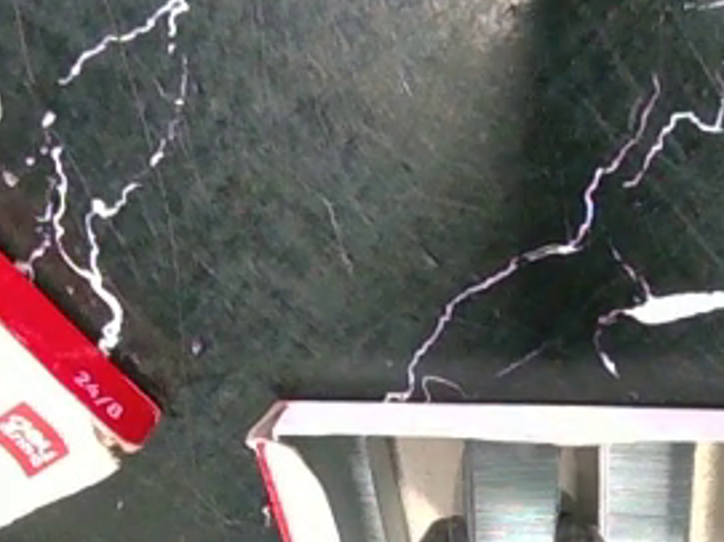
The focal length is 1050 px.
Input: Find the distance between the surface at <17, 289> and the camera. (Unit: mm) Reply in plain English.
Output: From where the picture was taken, the surface at <17, 289> is about 151mm away.
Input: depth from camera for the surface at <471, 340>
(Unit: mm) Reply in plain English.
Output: In camera coordinates, the surface at <471, 340> has a depth of 138mm.
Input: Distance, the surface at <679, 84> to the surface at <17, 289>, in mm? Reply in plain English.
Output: The real-world distance between the surface at <679, 84> and the surface at <17, 289> is approximately 92mm.
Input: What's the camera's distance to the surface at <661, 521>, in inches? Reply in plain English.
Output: In camera coordinates, the surface at <661, 521> has a depth of 5.5in.
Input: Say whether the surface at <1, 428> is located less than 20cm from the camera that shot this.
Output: Yes.
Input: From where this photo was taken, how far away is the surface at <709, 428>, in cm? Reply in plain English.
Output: The camera is separated from the surface at <709, 428> by 13.0cm.
